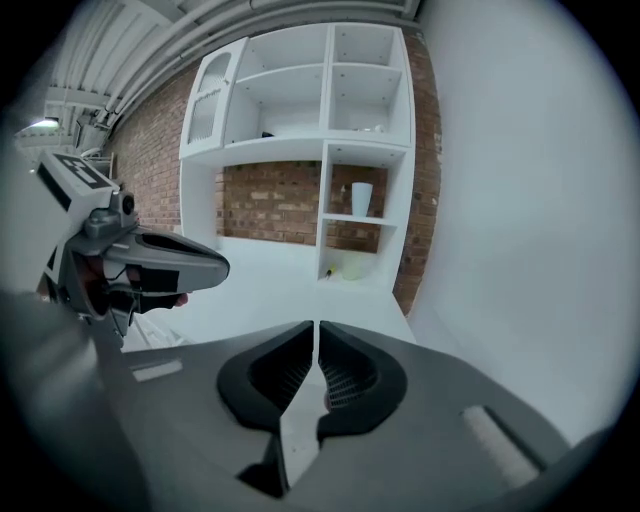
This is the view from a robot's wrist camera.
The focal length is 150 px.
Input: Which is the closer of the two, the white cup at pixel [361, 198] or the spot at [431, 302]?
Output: The white cup at pixel [361, 198] is the nearer one.
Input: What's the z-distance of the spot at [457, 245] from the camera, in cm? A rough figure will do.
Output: Maybe 54 centimetres.
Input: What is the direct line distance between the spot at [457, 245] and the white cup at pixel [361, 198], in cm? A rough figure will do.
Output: Approximately 50 centimetres.
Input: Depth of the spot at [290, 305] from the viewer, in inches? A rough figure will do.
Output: Depth: 17 inches.
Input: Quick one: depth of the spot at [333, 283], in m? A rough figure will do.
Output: 0.56 metres.
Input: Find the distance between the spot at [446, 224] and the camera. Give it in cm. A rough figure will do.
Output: Maybe 62 centimetres.
